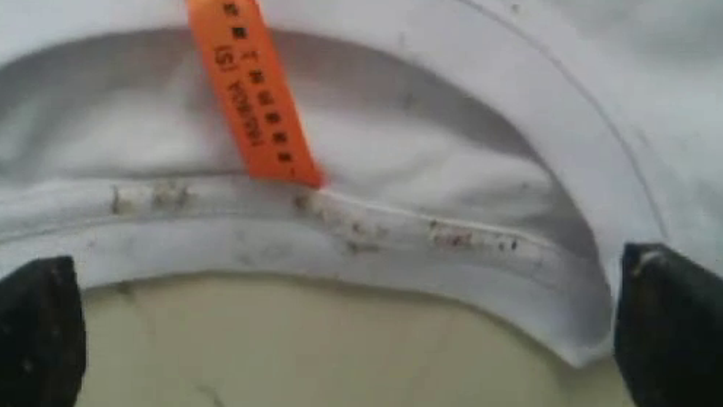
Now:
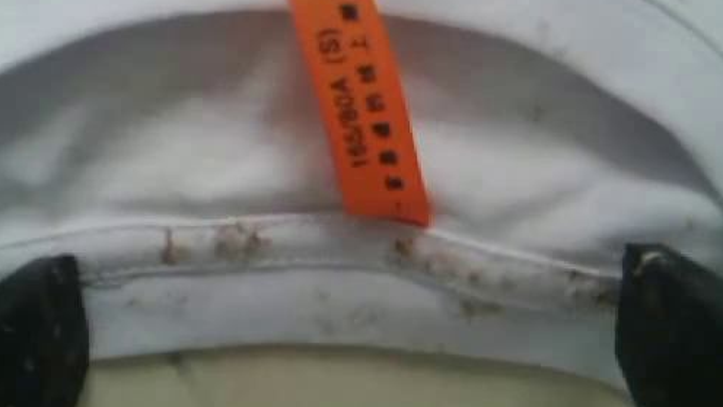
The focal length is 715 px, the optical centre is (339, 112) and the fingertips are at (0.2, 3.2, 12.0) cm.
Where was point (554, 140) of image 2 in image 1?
[421, 121]
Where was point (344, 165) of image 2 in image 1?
[245, 144]
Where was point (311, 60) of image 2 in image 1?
[210, 69]
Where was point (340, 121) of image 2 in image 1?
[238, 113]
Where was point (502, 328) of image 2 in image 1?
[380, 263]
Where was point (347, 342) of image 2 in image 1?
[262, 270]
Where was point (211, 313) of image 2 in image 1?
[153, 250]
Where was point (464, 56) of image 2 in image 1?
[344, 58]
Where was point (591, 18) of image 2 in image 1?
[442, 30]
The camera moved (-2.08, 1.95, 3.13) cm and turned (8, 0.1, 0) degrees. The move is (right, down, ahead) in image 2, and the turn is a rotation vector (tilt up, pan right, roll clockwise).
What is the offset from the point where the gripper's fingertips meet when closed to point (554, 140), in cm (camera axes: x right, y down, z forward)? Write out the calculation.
In image 1: (421, 121)
Lens distortion: small
Corrected for the turn = (421, 121) rotated by (-8, -0.1, 0) degrees = (421, 222)
Shift in x = 421 - 554 = -133 px
Pixels from centre = 421 - 339 = 82 px
Depth = (focal length · move right - pixels from centre · move ahead) / shift = (715 · (-2.08) - 82 · 3.13) / (-133) = (-1487.2 - 256.66) / (-133) = -1743.86 / (-133) = 13.1 cm
Right of the camera = (x - centre x) · depth / focal length = (554 - 339) · 13.1 / 715 = 3.9 cm
Down from the camera = (y - centre y) · depth / focal length = (140 - 112) · 13.1 / 715 = 0.5 cm
Offset = (right, down, depth) - fingertips = (3.9, 0.5, 13.1) - (0.2, 3.2, 12.0) = (3.7, -2.7, 1.1) cm
If I closed now, would that point be between the fingertips? no
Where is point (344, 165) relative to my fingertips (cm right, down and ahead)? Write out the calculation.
In image 1: (245, 144)
Lens distortion: small
Corrected for the turn = (245, 144) rotated by (-8, -0.1, 0) degrees = (242, 245)
Shift in x = 242 - 344 = -102 px
Pixels from centre = 242 - 339 = -97 px
Depth = (focal length · move right - pixels from centre · move ahead) / shift = (715 · (-2.08) - (-97) · 3.13) / (-102) = (-1487.2 - (-303.61)) / (-102) = -1183.59 / (-102) = 11.6 cm
Right of the camera = (x - centre x) · depth / focal length = (344 - 339) · 11.6 / 715 = 0.1 cm
Down from the camera = (y - centre y) · depth / focal length = (165 - 112) · 11.6 / 715 = 0.9 cm
Offset = (right, down, depth) - fingertips = (0.1, 0.9, 11.6) - (0.2, 3.2, 12.0) = (-0.1, -2.3, -0.4) cm
If I closed now, would that point be between the fingertips? no
